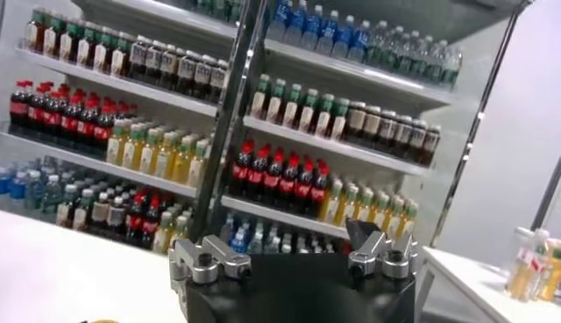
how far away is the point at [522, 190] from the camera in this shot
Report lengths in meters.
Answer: roughly 1.89 meters
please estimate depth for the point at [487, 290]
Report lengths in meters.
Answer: roughly 0.89 meters
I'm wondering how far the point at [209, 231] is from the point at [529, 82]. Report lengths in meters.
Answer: roughly 2.09 meters
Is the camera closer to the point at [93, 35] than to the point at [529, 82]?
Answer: yes
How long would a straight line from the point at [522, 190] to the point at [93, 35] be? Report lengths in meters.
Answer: roughly 2.58 meters
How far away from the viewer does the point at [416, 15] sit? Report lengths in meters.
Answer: roughly 1.32 meters
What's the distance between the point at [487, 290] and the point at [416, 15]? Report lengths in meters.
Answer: roughly 1.15 meters
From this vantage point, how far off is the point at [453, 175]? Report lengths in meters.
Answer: roughly 1.19 meters
